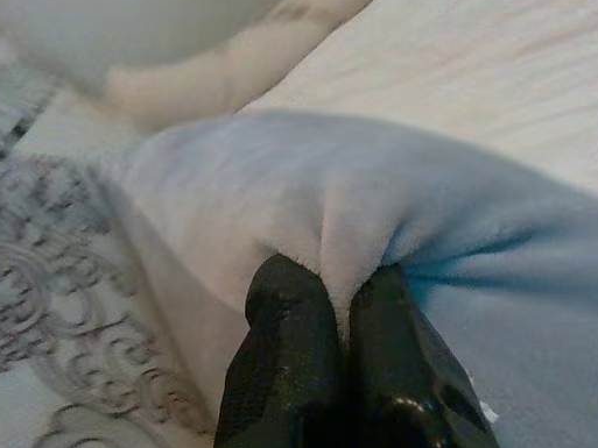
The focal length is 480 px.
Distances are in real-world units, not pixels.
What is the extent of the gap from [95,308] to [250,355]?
164 mm

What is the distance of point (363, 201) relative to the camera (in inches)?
3.58

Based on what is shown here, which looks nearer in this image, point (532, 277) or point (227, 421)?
point (227, 421)

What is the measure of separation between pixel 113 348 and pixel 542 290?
15.5 cm

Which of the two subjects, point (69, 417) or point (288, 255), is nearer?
point (288, 255)

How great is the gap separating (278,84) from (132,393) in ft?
2.814

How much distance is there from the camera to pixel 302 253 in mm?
93

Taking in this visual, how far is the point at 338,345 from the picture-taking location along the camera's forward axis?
0.073 metres

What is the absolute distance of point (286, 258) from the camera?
0.087m

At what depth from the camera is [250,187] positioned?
0.128 m

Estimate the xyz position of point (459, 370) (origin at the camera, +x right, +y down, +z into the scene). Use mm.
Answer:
(23, 21, 68)

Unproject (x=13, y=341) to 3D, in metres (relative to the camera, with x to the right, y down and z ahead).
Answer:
(-0.105, 0.043, 0.173)

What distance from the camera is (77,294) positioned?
0.211 meters

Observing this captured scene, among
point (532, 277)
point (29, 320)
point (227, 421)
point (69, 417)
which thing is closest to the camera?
point (227, 421)

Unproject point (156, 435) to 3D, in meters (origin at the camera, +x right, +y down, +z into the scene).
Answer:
(-0.046, 0.068, 0.151)

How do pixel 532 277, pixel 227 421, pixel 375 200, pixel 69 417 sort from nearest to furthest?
pixel 227 421 < pixel 375 200 < pixel 532 277 < pixel 69 417

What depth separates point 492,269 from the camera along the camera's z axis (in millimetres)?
108

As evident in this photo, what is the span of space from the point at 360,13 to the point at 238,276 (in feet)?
2.784

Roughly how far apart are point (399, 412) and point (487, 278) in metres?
0.057

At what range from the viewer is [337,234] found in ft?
0.286

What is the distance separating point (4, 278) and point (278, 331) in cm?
17.6

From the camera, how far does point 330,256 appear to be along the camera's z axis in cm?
8.6

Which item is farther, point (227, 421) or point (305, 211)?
point (305, 211)
